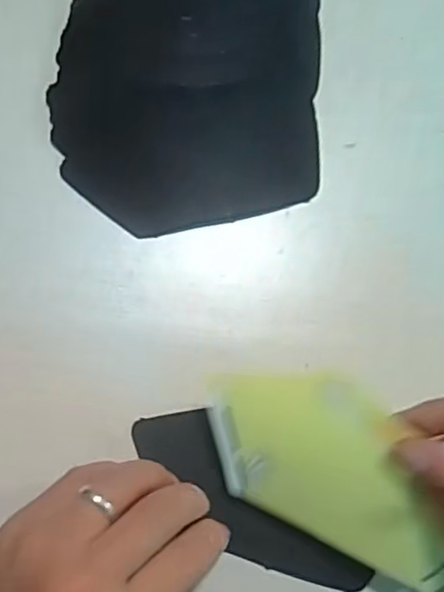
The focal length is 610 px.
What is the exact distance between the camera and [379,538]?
27.4 centimetres

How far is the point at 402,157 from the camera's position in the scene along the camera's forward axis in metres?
0.353

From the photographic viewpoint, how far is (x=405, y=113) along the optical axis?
35.9cm

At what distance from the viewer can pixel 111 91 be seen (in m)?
0.332

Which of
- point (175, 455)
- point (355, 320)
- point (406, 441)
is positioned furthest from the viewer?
point (355, 320)

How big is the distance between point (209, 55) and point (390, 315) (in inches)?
6.42

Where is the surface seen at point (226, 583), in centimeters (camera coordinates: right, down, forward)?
(0.2, 14.1, 28.8)

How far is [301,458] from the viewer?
27.8cm

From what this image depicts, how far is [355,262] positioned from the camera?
0.337 metres

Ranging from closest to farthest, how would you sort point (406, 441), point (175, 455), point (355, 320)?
point (406, 441) → point (175, 455) → point (355, 320)

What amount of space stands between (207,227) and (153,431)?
4.36 inches

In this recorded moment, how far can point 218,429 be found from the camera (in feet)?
0.920

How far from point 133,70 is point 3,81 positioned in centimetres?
7.1

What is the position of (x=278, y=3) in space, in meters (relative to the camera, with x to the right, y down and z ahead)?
(0.028, -0.152, 0.349)

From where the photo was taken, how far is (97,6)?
34.7 cm

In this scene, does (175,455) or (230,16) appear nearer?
(175,455)

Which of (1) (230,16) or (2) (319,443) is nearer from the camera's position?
(2) (319,443)

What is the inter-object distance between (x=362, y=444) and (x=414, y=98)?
19.7 cm

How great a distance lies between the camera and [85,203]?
0.327m

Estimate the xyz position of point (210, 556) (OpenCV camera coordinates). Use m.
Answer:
(-0.005, 0.112, 0.253)

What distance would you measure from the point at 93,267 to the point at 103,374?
0.057 meters

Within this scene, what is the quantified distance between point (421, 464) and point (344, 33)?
236 mm

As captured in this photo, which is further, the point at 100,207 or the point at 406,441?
the point at 100,207
